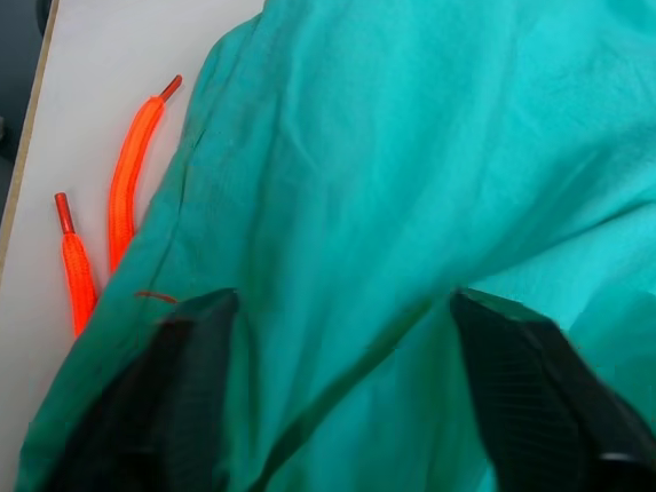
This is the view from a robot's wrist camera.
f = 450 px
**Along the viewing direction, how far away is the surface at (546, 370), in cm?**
Looks like 6.6 centimetres.

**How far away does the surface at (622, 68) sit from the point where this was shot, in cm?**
It's 14.0 centimetres away.

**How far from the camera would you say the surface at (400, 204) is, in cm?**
It's about 10.7 centimetres away.

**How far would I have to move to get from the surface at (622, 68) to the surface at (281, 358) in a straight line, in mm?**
About 136 millimetres, straight-line.

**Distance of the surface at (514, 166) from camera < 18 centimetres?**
Yes.

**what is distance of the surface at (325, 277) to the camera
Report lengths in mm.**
Close to 102 millimetres.

